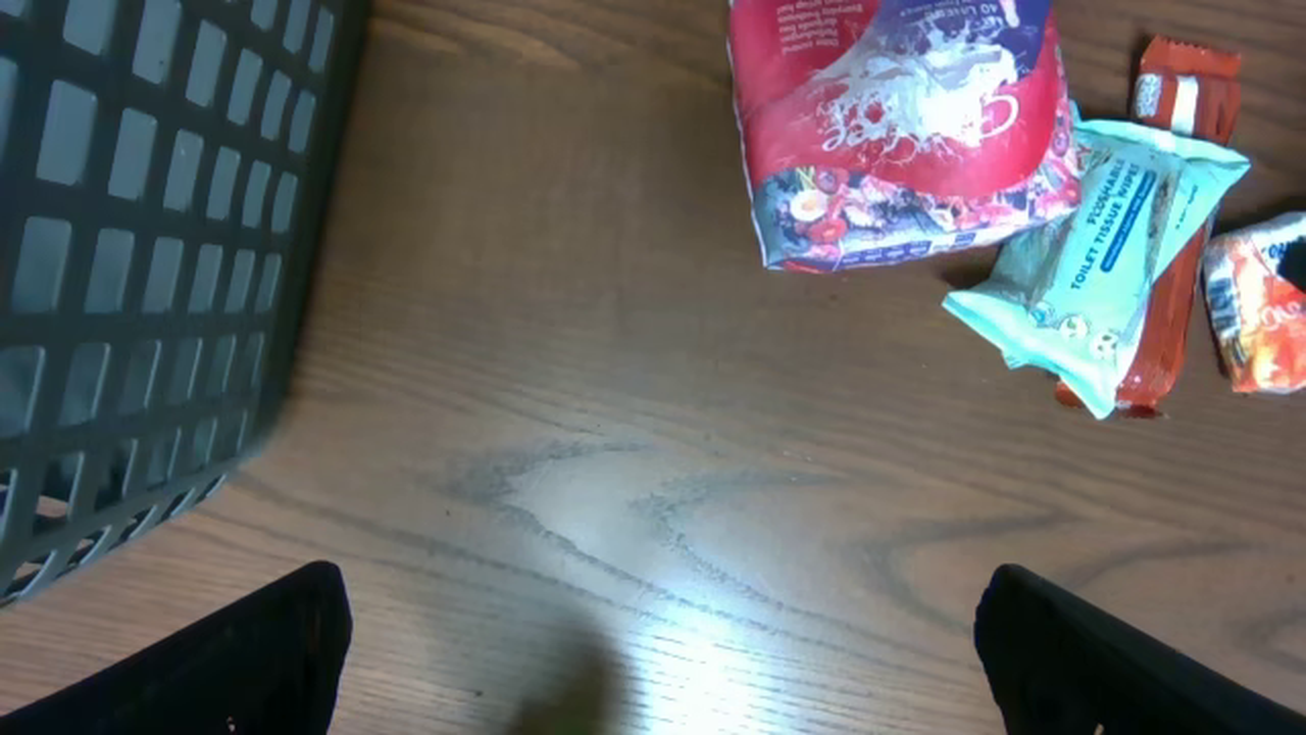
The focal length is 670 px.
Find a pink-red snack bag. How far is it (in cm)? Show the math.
Pixel: (905, 103)
Edges: (744, 140), (1069, 102)
Apparent span = √((1069 − 744)² + (140 − 102)²) = 327 px
Physical span ≈ 13.3 cm
Distance from the camera = focal length × physical span ÷ apparent span = 670 × 13.3 ÷ 327 = 27.3 cm
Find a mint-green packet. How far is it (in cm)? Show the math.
Pixel: (1058, 305)
Edges: (1023, 365), (1155, 129)
Apparent span = √((1155 − 1023)² + (365 − 129)²) = 270 px
Physical span ≈ 11.7 cm
Distance from the camera = focal length × physical span ÷ apparent span = 670 × 11.7 ÷ 270 = 29.0 cm
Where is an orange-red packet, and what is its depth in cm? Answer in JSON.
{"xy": [1186, 88], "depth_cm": 29.8}
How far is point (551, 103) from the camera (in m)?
0.333
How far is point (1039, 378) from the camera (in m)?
0.327
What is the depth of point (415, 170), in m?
0.339
